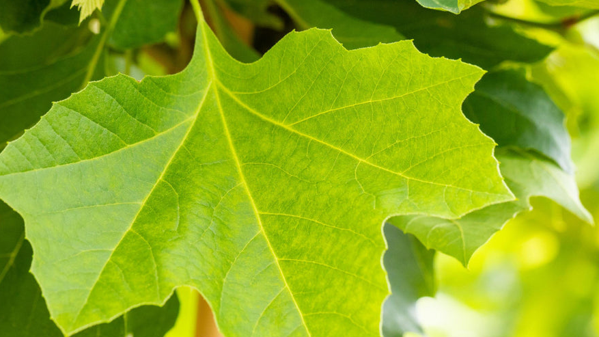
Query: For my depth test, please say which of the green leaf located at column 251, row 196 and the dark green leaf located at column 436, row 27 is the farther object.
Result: Probably the dark green leaf.
